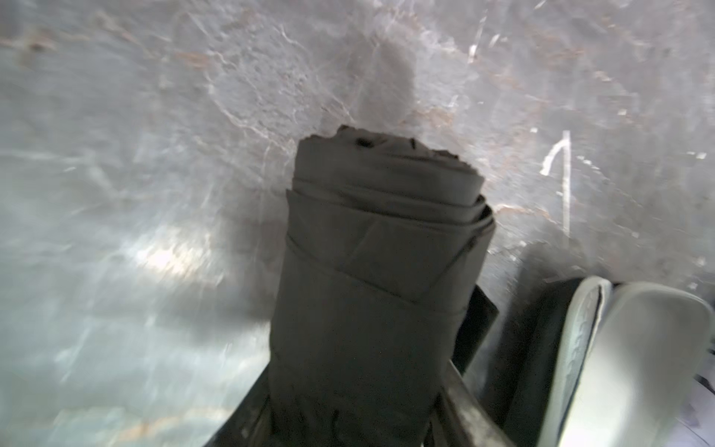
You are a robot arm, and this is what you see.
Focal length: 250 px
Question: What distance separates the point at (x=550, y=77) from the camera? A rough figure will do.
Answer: Its depth is about 126 millimeters.

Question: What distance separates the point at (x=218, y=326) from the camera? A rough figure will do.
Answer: Its depth is about 101 millimeters.

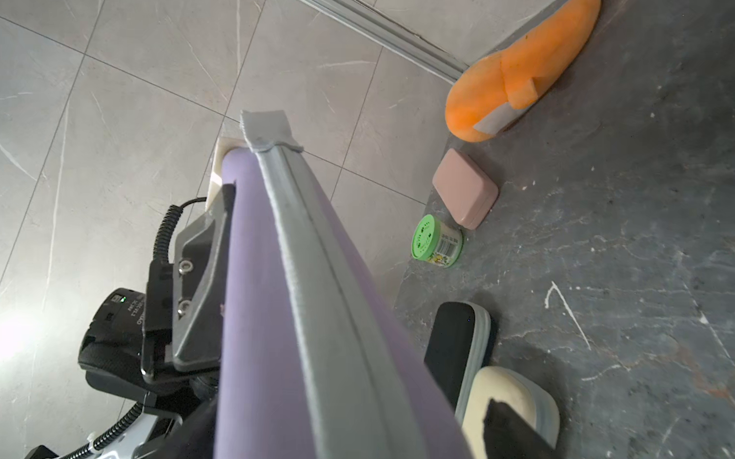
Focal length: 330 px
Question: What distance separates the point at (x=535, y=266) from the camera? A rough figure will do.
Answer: Its depth is about 351 millimeters.

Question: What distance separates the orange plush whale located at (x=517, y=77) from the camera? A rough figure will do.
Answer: Its depth is about 396 millimeters.

